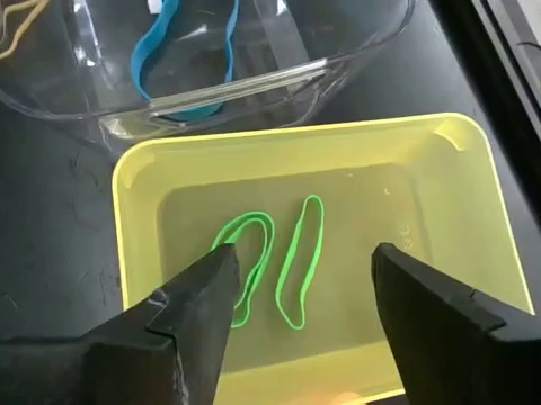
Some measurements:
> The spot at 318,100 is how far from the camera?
26.2 cm
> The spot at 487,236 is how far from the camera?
18.9 cm
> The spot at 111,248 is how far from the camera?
22.1 cm
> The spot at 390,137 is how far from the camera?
21.2 cm
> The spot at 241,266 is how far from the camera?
22.7 cm
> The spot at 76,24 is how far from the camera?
24.6 cm
